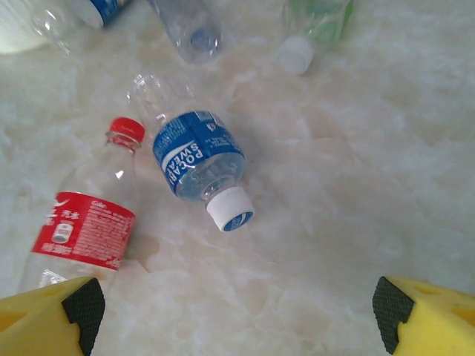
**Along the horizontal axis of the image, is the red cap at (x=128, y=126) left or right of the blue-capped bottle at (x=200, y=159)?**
Left.

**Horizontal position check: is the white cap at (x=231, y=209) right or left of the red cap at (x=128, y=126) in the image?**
Right.

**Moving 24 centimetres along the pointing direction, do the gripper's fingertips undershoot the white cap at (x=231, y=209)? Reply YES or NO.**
NO.

